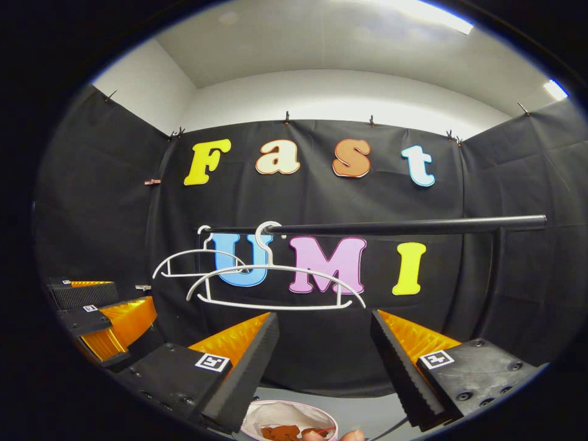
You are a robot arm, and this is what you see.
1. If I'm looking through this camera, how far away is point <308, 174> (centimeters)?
96.5 centimetres
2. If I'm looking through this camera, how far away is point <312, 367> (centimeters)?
77.0 centimetres
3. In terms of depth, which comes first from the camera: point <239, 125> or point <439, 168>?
point <439, 168>
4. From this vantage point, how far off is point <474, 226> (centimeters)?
12.9 centimetres
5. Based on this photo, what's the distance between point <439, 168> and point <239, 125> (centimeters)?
127.2 centimetres
